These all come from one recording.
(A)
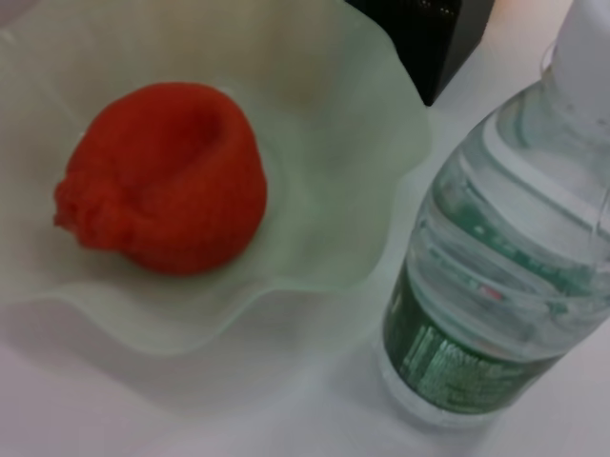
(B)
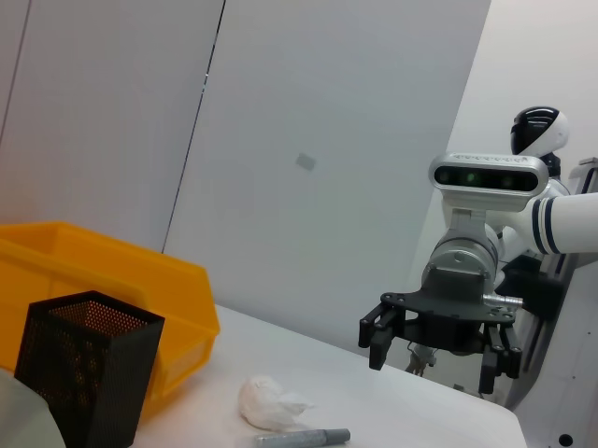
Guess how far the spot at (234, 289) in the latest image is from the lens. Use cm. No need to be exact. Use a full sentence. Along the camera's viewing axis, the spot at (234, 289) in the latest image is 95 cm out.
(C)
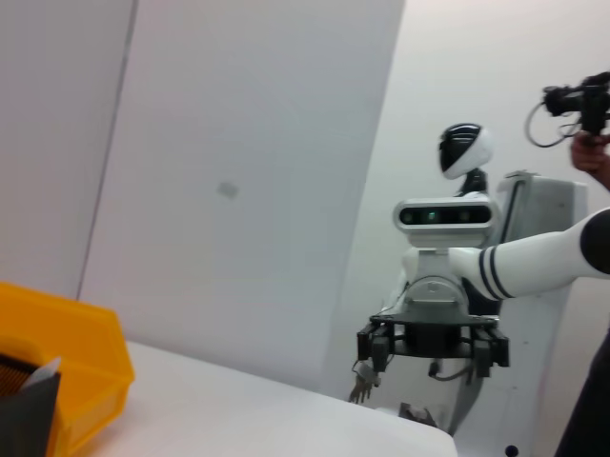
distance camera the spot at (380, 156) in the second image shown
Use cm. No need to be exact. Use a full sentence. The spot at (380, 156) in the second image shown lies at roughly 89 cm from the camera.
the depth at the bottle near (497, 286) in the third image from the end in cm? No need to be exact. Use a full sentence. Looking through the camera, the bottle near (497, 286) in the third image from the end is about 15 cm away.
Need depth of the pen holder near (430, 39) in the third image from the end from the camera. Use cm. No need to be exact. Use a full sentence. The pen holder near (430, 39) in the third image from the end appears at a camera distance of 30 cm.
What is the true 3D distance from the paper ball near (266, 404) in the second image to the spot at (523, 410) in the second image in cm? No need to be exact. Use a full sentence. distance from the paper ball near (266, 404) in the second image to the spot at (523, 410) in the second image is roughly 171 cm
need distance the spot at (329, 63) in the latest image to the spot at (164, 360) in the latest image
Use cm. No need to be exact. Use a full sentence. The real-world distance between the spot at (329, 63) in the latest image and the spot at (164, 360) in the latest image is approximately 50 cm.
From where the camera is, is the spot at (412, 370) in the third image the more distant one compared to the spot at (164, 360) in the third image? Yes.
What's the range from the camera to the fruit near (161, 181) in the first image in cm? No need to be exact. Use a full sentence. The depth at the fruit near (161, 181) in the first image is 24 cm.
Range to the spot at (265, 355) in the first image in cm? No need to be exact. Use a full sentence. Relative to the camera, the spot at (265, 355) in the first image sits at a depth of 26 cm.
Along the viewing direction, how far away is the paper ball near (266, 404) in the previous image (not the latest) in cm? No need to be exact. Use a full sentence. Measured from the camera, the paper ball near (266, 404) in the previous image (not the latest) is 58 cm away.
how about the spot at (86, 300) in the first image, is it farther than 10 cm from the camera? Yes.
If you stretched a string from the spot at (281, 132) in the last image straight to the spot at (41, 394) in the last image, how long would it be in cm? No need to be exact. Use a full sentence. The direct distance between the spot at (281, 132) in the last image and the spot at (41, 394) in the last image works out to 57 cm.
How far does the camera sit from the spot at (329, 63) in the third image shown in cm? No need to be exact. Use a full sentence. From where the picture was taken, the spot at (329, 63) in the third image shown is about 87 cm away.
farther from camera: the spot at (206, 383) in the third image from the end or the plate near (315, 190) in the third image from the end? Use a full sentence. Of the spot at (206, 383) in the third image from the end and the plate near (315, 190) in the third image from the end, the one with the larger depth is the plate near (315, 190) in the third image from the end.
